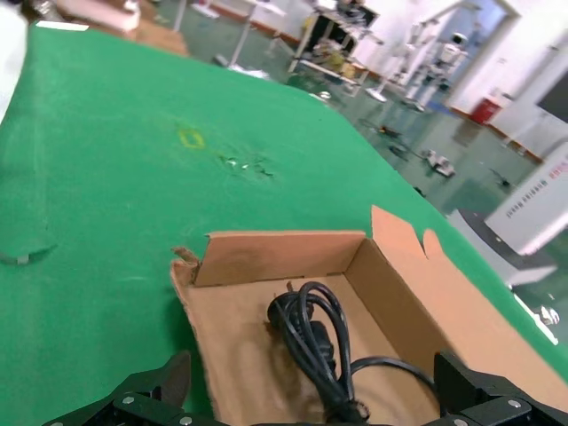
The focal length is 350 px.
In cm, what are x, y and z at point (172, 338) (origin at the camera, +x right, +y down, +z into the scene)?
(-7.9, 8.6, 24.2)

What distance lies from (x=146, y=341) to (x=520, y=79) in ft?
24.351

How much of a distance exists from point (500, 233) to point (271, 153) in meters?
2.121

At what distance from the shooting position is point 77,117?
38.1 centimetres

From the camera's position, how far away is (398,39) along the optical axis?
16.823 ft

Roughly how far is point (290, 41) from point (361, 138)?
14.168ft

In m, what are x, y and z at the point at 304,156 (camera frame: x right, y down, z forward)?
(0.031, -0.095, 0.568)

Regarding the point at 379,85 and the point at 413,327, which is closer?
the point at 413,327

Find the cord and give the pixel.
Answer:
(311, 337)

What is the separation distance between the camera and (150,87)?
20.16 inches

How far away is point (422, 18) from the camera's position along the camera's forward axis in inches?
197.68

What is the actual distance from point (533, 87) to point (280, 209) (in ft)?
23.775

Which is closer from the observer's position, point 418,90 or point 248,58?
point 248,58

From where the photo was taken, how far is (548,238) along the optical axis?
6.736 ft

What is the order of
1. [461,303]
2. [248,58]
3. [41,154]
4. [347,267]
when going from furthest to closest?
[248,58] > [461,303] > [347,267] > [41,154]

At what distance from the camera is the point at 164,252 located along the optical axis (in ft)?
0.970

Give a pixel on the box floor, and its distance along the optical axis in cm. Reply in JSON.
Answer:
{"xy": [240, 347], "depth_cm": 25.8}

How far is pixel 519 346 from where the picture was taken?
0.417 m

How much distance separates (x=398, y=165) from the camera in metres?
3.336
